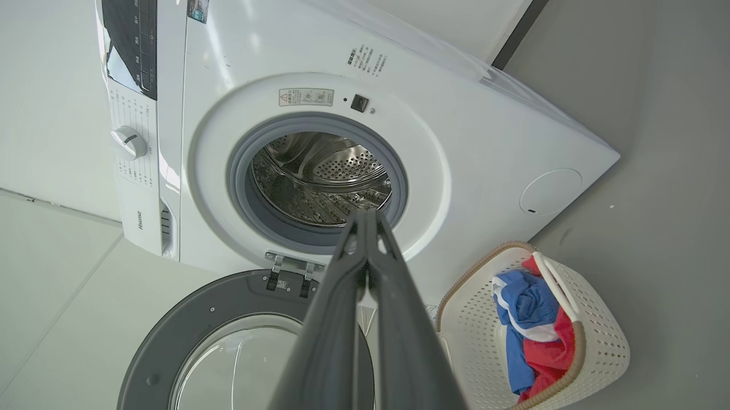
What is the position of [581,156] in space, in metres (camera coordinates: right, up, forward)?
(0.374, 0.081, 0.471)

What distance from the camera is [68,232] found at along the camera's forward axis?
110.9 cm

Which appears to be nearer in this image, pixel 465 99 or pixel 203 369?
pixel 465 99

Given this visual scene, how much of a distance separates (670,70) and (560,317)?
1.537 feet

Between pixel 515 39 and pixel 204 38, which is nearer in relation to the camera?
pixel 204 38

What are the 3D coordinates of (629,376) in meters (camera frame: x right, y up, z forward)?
(0.399, -0.258, 0.396)

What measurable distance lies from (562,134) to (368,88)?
31.8 cm

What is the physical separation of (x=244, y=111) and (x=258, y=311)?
39.4cm

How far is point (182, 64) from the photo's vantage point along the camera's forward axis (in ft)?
1.231

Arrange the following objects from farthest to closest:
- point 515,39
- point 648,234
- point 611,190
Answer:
point 515,39, point 611,190, point 648,234

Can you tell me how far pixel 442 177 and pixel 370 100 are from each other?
0.193 metres

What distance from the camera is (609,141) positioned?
52.9cm

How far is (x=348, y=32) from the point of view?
0.348 m

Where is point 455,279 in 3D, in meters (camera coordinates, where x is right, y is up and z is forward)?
(0.228, -0.187, 0.689)

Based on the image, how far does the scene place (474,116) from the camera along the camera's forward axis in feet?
1.380

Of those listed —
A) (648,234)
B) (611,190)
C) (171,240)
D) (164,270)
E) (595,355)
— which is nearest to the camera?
(595,355)

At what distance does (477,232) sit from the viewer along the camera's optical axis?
22.92 inches

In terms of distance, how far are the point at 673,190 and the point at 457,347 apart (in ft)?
1.535

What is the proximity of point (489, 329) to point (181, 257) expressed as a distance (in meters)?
0.707

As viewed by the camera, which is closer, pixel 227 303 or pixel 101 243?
pixel 227 303

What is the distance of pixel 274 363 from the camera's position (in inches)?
21.37

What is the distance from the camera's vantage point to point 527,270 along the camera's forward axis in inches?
20.31

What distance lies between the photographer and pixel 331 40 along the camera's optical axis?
35.4 centimetres
